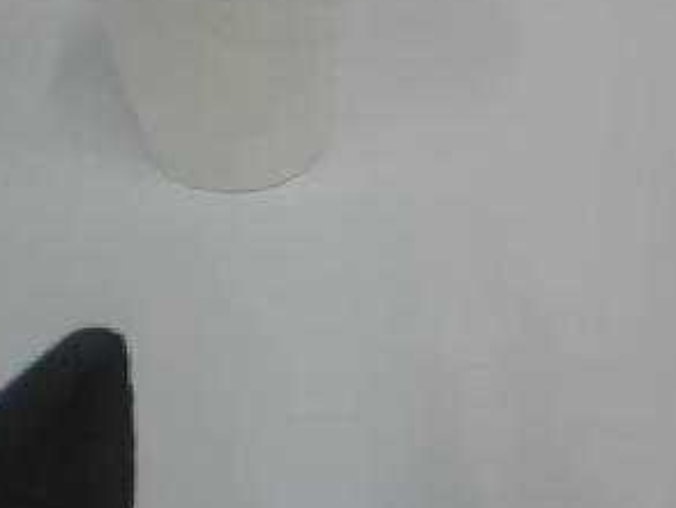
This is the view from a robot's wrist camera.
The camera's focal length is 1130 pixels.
[INFO] depth of the surface at (351, 421): 25.0cm
[INFO] sensor-to-surface at (65, 414) distance: 10.4cm
[INFO] distance from camera to the surface at (81, 416): 10.7cm
